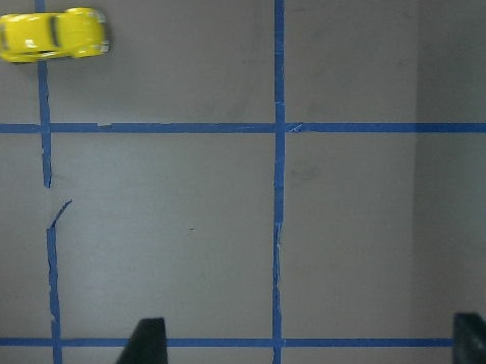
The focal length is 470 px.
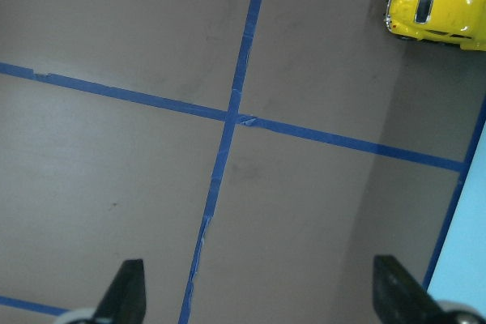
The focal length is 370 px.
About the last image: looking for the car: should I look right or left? right
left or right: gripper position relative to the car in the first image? right
